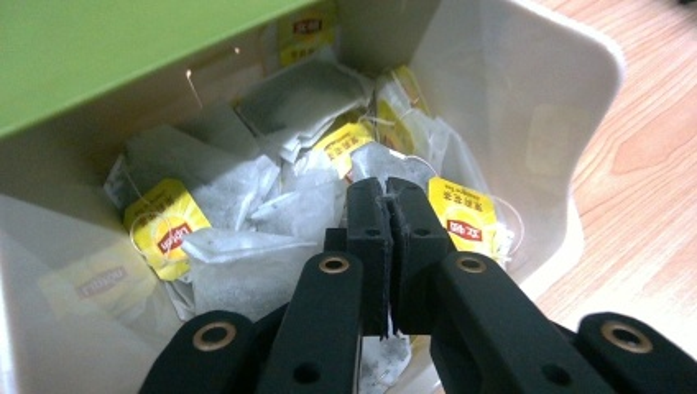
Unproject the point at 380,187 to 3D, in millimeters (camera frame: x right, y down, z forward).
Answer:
(11, -3, 113)

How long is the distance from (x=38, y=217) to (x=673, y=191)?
0.28 m

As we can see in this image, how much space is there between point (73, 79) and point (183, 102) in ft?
0.25

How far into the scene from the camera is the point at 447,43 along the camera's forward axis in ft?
0.40

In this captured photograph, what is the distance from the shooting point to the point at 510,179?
132 mm

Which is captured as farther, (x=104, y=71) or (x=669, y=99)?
(x=669, y=99)

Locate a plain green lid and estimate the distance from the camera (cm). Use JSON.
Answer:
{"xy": [124, 50], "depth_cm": 7.8}

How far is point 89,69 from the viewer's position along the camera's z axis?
0.07m

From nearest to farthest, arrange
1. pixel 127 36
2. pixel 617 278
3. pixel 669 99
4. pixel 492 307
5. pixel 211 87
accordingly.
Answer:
pixel 492 307
pixel 127 36
pixel 211 87
pixel 617 278
pixel 669 99

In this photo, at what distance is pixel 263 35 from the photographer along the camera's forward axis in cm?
15.1

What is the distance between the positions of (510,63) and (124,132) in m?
0.14

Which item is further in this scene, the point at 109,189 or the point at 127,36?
the point at 109,189

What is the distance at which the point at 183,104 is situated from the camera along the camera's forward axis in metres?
0.15

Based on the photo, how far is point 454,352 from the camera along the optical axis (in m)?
0.07

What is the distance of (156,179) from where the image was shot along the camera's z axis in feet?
0.44

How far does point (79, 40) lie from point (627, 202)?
24.7 centimetres

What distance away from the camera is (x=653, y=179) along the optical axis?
0.20 m

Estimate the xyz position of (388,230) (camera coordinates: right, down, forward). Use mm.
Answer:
(10, 8, 87)
